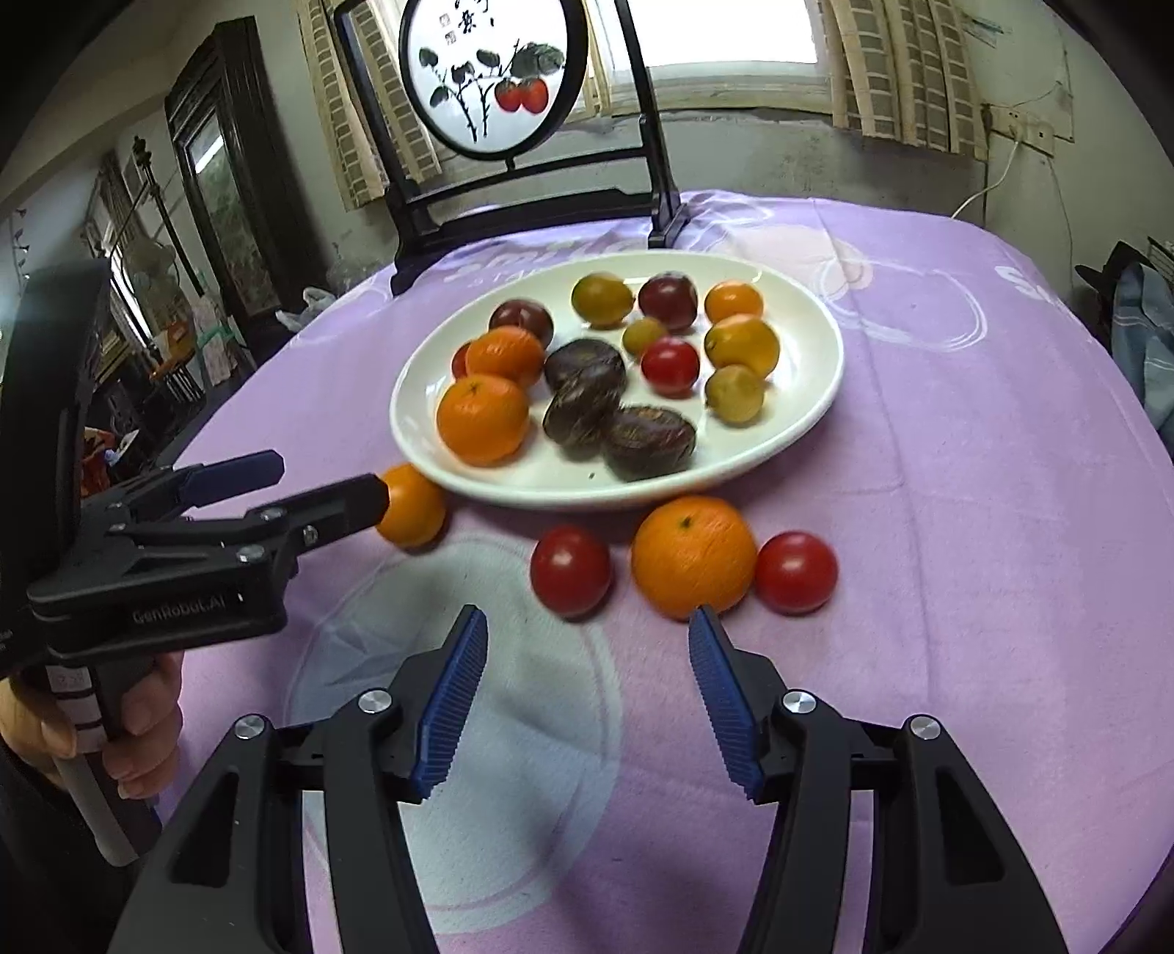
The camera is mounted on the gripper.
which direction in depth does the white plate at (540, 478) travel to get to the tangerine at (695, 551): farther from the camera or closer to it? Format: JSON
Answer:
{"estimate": "closer"}
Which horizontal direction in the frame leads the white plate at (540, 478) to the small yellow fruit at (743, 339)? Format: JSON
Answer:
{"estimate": "right"}
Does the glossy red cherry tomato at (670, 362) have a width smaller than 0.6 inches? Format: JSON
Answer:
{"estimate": false}
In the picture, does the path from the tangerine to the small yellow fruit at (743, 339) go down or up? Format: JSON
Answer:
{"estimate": "up"}
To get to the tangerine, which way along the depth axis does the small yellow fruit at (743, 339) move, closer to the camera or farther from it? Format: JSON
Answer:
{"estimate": "closer"}
